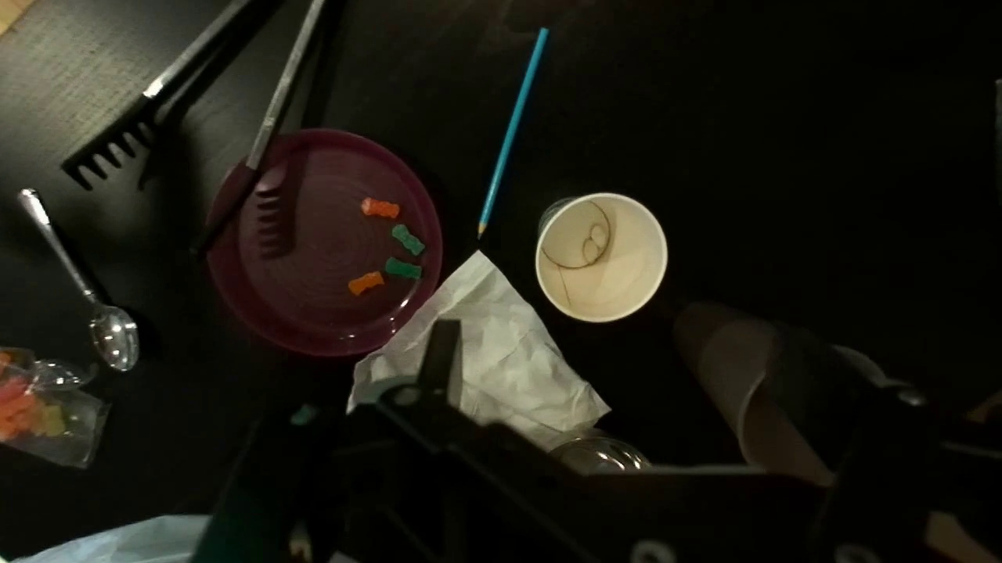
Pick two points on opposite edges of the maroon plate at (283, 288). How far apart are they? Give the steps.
True size ≈ 18.6 cm
Edges: (278, 345), (390, 153)
Size in the image = √((390 − 278)² + (345 − 153)²) = 222 px
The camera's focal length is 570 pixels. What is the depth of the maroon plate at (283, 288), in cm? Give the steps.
Distance = focal length × true size / size in the image = 570 × 18.6 / 222 = 47.8 cm
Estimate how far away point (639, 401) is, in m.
0.54
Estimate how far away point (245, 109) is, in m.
0.45
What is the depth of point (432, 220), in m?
0.47
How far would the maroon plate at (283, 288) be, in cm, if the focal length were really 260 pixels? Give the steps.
Distance = focal length × true size / size in the image = 260 × 18.6 / 222 = 21.8 cm
